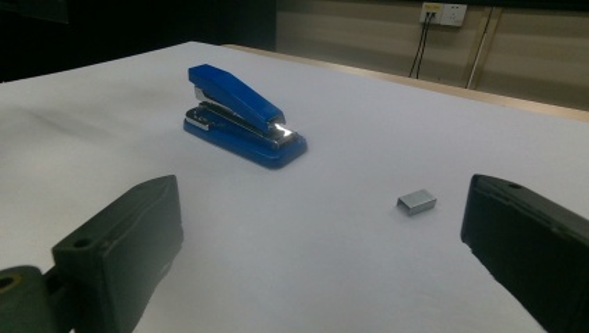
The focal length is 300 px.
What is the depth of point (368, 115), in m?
0.337
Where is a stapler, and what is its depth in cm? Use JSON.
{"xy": [236, 121], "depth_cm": 27.7}
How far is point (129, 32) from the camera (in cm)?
85.1
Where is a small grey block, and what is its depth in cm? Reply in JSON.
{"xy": [418, 201], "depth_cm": 20.5}
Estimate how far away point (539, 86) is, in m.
1.222
